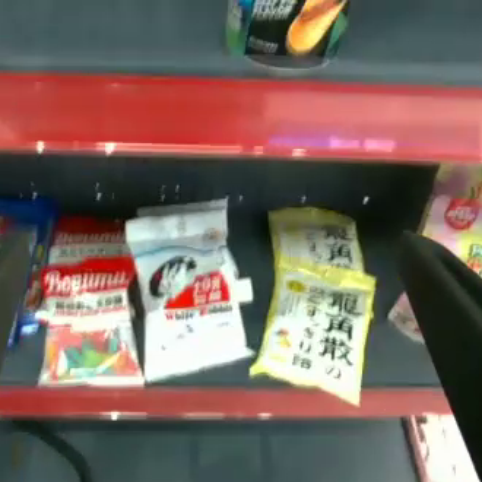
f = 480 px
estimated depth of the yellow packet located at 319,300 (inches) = 25.5
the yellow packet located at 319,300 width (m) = 0.126
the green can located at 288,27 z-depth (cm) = 24.1
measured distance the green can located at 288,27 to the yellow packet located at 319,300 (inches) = 18.1
